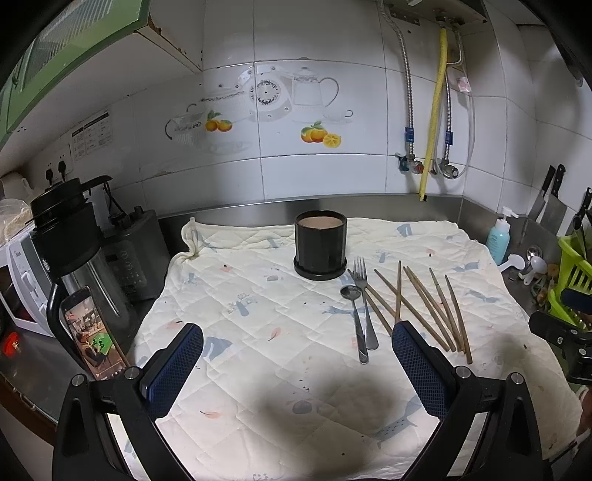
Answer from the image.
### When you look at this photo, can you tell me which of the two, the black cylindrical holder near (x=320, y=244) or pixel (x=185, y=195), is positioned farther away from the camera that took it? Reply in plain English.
Pixel (x=185, y=195) is the more distant one.

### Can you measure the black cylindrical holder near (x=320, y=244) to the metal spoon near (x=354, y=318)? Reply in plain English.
Straight line: 14.7 cm.

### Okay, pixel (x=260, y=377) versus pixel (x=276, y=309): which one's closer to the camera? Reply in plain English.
Pixel (x=260, y=377), I think.

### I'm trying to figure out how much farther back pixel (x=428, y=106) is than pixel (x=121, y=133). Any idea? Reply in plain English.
It's 6.3 cm farther away.

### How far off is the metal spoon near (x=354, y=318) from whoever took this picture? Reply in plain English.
I'd say 35.9 cm.

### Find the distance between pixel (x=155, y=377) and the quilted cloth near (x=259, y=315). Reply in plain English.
31.9 cm

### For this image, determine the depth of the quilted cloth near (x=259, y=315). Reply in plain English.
Roughly 37.8 cm.

